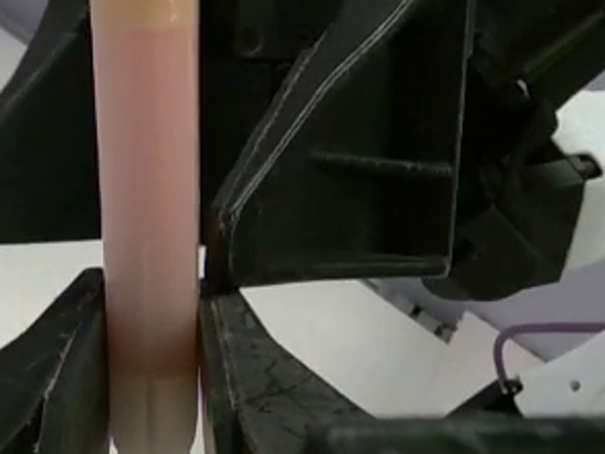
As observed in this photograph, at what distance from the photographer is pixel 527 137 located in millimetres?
294

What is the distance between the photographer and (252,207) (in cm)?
13.4

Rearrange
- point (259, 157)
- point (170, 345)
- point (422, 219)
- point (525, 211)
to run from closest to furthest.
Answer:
point (170, 345) → point (259, 157) → point (422, 219) → point (525, 211)

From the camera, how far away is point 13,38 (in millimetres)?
846

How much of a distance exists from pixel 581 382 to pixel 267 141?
0.41 metres

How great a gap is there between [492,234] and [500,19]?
7.8 cm

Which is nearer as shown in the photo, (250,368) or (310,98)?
(250,368)

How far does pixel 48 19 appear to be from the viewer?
19.2 centimetres

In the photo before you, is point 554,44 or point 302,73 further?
point 554,44

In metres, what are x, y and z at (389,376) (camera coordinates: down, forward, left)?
(0.130, 0.728, -0.074)

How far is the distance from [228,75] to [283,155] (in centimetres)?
8.0

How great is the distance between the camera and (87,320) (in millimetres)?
113

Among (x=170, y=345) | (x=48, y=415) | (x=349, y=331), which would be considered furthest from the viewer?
(x=349, y=331)

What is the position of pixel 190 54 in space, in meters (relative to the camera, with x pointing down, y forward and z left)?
(-0.024, 0.110, 0.015)

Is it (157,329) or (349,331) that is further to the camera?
(349,331)

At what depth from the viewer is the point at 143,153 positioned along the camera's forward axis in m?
0.11

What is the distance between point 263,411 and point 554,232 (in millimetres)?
260

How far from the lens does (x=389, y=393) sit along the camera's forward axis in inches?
28.00

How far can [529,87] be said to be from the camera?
28.5cm

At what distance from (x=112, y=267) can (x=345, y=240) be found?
6.2 centimetres

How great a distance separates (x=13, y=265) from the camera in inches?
23.77

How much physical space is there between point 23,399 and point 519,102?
236 millimetres

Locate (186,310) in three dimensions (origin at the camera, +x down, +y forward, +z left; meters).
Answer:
(0.013, 0.121, 0.018)
